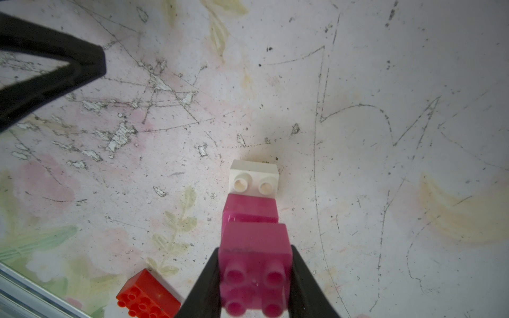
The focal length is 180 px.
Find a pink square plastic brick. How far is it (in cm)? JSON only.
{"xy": [255, 250], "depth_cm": 7.6}
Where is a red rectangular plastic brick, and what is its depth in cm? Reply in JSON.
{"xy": [149, 301], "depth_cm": 19.7}
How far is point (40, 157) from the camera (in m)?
0.18
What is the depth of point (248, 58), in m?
0.15
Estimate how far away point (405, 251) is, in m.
0.19
